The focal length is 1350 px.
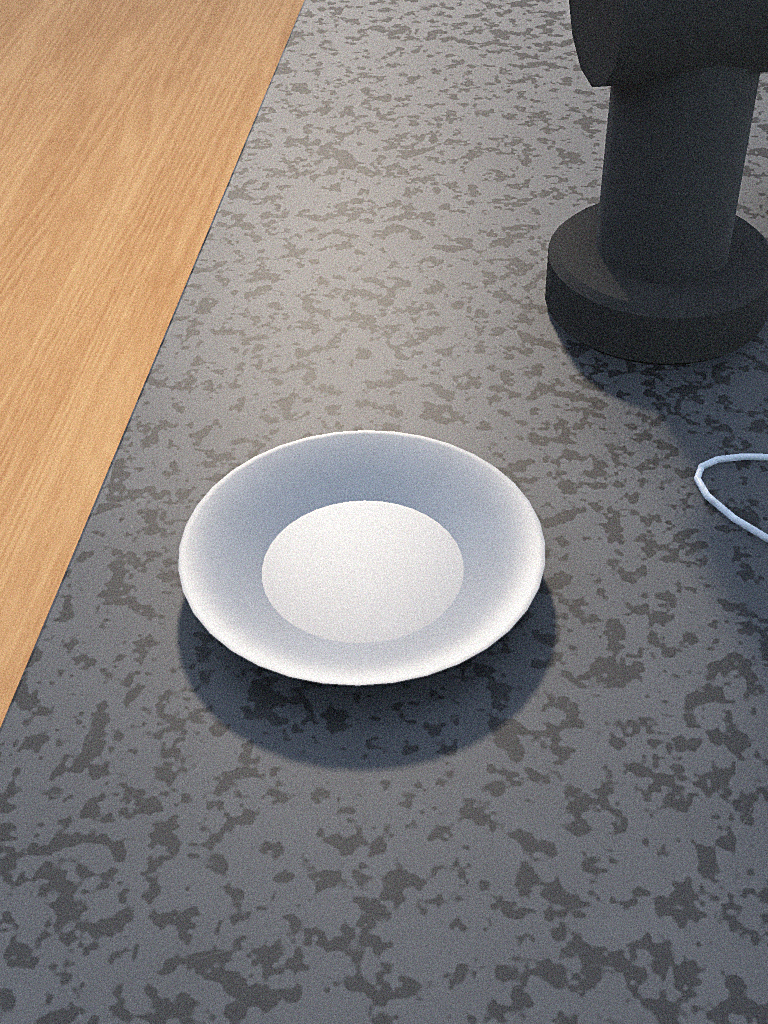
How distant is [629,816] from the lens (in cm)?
48.5

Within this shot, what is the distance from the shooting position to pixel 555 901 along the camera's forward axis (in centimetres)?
46.0

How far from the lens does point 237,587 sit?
560 mm

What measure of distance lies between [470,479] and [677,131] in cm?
18.9

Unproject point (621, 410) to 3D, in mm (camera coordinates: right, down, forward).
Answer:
(116, -49, 659)

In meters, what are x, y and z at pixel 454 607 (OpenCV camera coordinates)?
(0.029, 0.039, 0.555)

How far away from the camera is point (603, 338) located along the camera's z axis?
683 mm

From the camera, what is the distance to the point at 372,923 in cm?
45.5

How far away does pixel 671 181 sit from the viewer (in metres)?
0.640

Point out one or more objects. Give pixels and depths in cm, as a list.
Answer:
- plate [361,557]: 58.0 cm

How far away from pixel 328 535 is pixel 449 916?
190 mm

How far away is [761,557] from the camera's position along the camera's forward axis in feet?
1.907

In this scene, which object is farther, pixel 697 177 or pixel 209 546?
pixel 697 177

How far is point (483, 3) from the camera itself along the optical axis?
1.034 meters

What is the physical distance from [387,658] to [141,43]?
239.3 cm

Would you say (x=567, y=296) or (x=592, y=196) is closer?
(x=567, y=296)

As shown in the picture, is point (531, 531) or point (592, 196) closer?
point (531, 531)

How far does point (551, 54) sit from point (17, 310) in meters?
1.198
